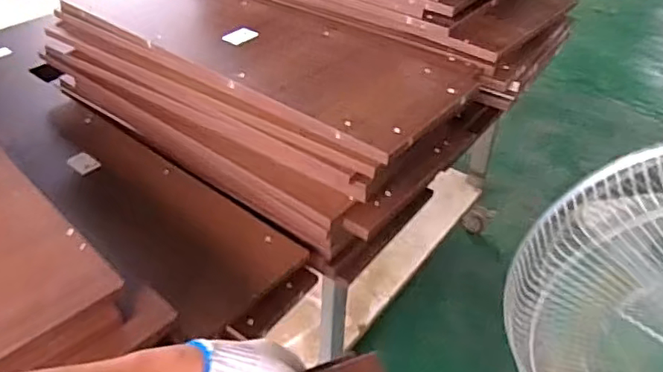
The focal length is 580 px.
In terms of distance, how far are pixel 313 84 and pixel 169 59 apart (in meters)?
0.276

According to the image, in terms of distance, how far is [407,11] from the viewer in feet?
3.617

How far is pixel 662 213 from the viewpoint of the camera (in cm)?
49.8

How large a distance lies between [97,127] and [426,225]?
1113 millimetres

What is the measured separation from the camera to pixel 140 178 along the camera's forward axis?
1057 millimetres

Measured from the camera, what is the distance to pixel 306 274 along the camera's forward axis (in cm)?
97.6

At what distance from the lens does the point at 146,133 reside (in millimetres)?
1120

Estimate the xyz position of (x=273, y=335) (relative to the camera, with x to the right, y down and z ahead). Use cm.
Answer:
(-15.4, 38.1, 150.8)

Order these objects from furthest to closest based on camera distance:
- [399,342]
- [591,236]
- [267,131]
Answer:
[399,342] → [267,131] → [591,236]

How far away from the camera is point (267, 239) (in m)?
0.917

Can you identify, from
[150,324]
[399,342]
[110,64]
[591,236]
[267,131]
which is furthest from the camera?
[399,342]

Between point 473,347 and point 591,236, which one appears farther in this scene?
point 473,347

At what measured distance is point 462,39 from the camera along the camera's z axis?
1094 mm

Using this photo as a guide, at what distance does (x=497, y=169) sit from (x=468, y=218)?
355 millimetres

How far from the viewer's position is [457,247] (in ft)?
6.829

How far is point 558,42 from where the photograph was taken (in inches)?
48.85

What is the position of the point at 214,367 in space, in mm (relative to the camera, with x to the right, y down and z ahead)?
(-91, 140, 450)

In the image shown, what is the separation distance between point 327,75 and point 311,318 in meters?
0.813

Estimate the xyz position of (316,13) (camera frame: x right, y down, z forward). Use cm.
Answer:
(-3.3, -35.7, 118.9)

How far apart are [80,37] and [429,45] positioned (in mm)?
710

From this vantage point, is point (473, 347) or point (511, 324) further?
point (473, 347)

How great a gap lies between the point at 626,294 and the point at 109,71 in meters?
0.959

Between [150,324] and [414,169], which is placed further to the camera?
[414,169]
